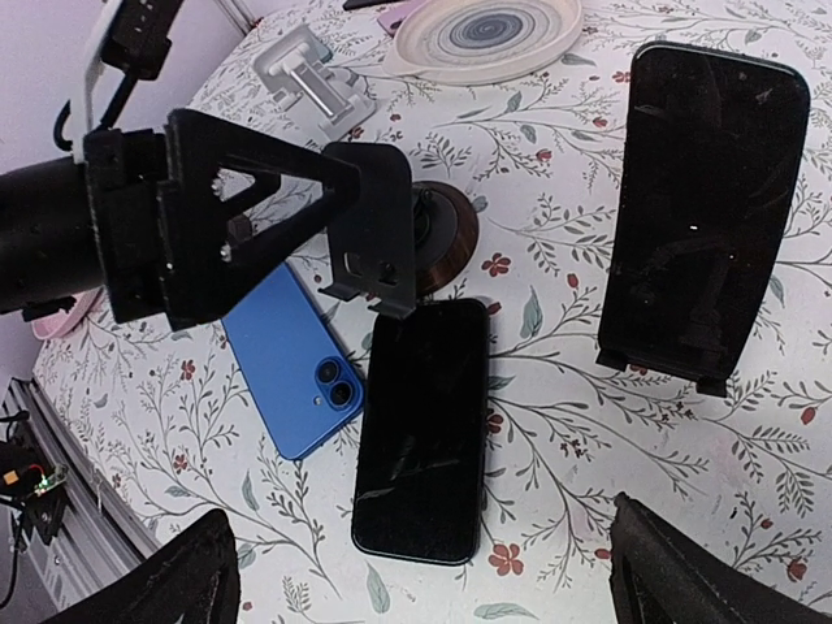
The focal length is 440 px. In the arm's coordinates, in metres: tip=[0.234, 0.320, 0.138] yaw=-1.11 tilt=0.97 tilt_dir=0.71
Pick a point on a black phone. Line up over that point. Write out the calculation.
Black phone: pixel (423, 429)
Where the gripper would land: (512, 523)
Gap right in the image ≈ -0.043 m
Gap up in the image ≈ 0.054 m
Image right, in the arm's axes = (cos(yaw), sin(yaw)) = (cos(-1.11), sin(-1.11)) = (0.445, -0.896)
Image up, in the arm's axes = (-sin(yaw), cos(yaw)) = (0.896, 0.445)
Move = gap right * image right + gap up * image up = -0.043 * (0.445, -0.896) + 0.054 * (0.896, 0.445) = (0.029, 0.063) m
Goal = tip + move = (0.234, 0.320) + (0.029, 0.063) = (0.263, 0.383) m
Distance to move = sqrt(0.029^2 + 0.063^2) = 0.069 m
Lined up already (within 0.02 m)? 0.069 >= 0.02, so no
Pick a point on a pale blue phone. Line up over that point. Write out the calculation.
Pale blue phone: pixel (307, 390)
Where the gripper would land: (512, 523)
Gap right in the image ≈ -0.120 m
Gap up in the image ≈ 0.084 m
Image right, in the arm's axes = (cos(yaw), sin(yaw)) = (cos(-1.11), sin(-1.11)) = (0.445, -0.896)
Image up, in the arm's axes = (-sin(yaw), cos(yaw)) = (0.896, 0.445)
Move = gap right * image right + gap up * image up = -0.120 * (0.445, -0.896) + 0.084 * (0.896, 0.445) = (0.022, 0.145) m
Goal = tip + move = (0.234, 0.320) + (0.022, 0.145) = (0.256, 0.465) m
Distance to move = sqrt(0.022^2 + 0.145^2) = 0.147 m
Lined up already (within 0.02 m)? 0.147 >= 0.02, so no
